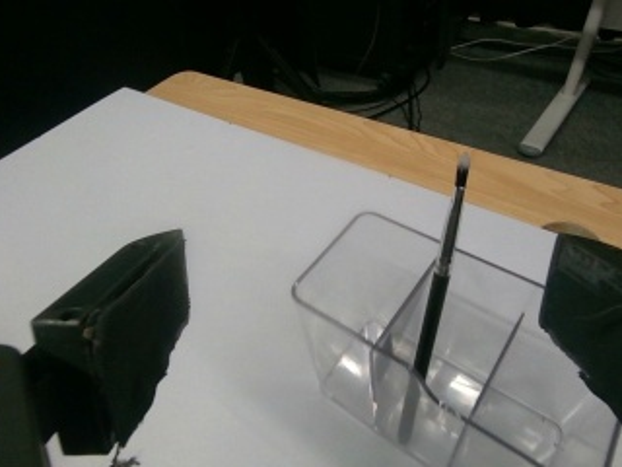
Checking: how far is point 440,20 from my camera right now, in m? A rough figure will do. 1.56
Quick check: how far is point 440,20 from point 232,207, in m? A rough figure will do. 1.51
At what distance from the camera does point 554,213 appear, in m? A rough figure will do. 0.35
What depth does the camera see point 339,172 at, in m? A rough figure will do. 0.39
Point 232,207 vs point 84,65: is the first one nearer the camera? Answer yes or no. Yes
